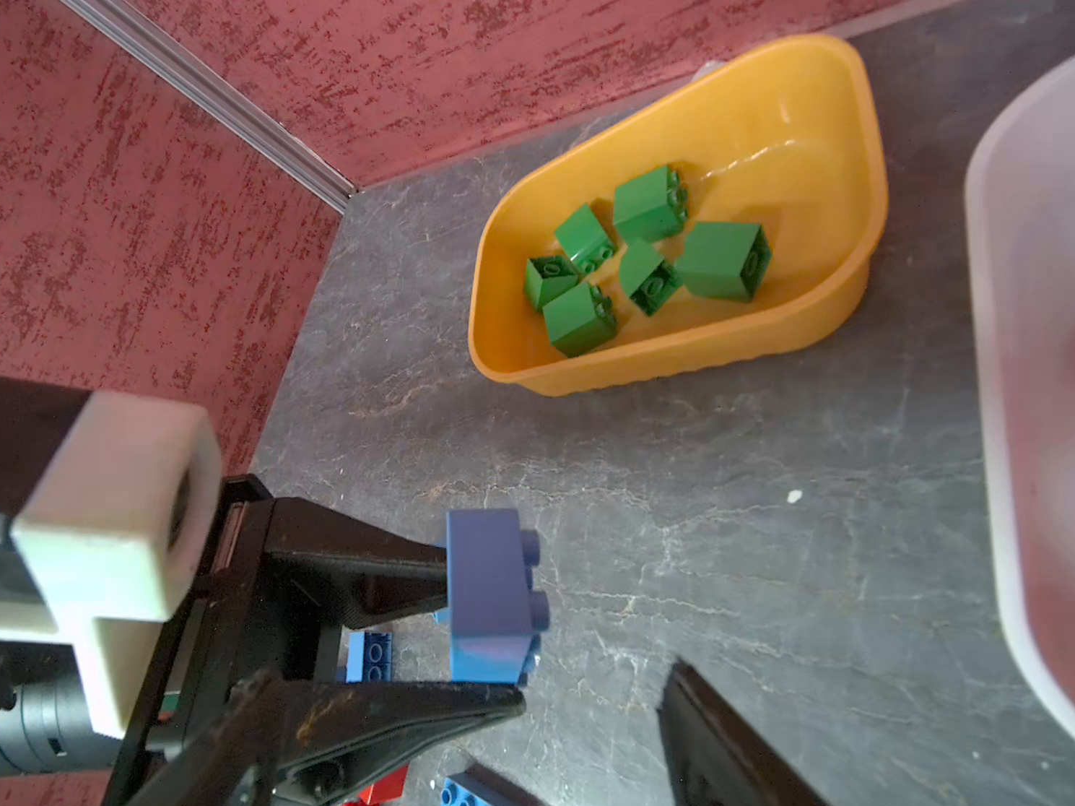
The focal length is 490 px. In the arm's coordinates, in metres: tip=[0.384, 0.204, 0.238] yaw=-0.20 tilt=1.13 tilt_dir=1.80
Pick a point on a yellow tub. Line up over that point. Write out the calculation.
Yellow tub: at (766, 133)
Spot straight below the gripper: (758, 697)
Offset right in the picture ≈ 0.091 m
Offset up in the picture ≈ 0.294 m
Picture right, in the arm's axes = (cos(yaw), sin(yaw)) = (cos(-0.20), sin(-0.20)) = (0.980, -0.199)
Picture up, in the arm's axes = (-sin(yaw), cos(yaw)) = (0.199, 0.980)
Move = offset right × picture right + offset up × picture up = 0.091 × (0.980, -0.199) + 0.294 × (0.199, 0.980) = (0.148, 0.270) m
New position = tip + move = (0.384, 0.204) + (0.148, 0.270) = (0.532, 0.474) m
Distance to move = √(0.148² + 0.270²) = 0.308 m
Lined up before the move (within 0.02 m)? 0.308 ≥ 0.02, so no
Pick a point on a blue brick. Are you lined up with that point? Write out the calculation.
Blue brick: at (497, 606)
Spot straight below the gripper: (758, 697)
Offset right in the picture ≈ -0.008 m
Offset up in the picture ≈ 0.020 m
Picture right, in the arm's axes = (cos(yaw), sin(yaw)) = (cos(-0.20), sin(-0.20)) = (0.980, -0.199)
Picture up, in the arm's axes = (-sin(yaw), cos(yaw)) = (0.199, 0.980)
Move = offset right × picture right + offset up × picture up = -0.008 × (0.980, -0.199) + 0.020 × (0.199, 0.980) = (-0.004, 0.021) m
New position = tip + move = (0.384, 0.204) + (-0.004, 0.021) = (0.380, 0.225) m
Distance to move = √((-0.004)² + 0.021²) = 0.021 m
Lined up (within 0.02 m)? 0.021 ≥ 0.02, so no
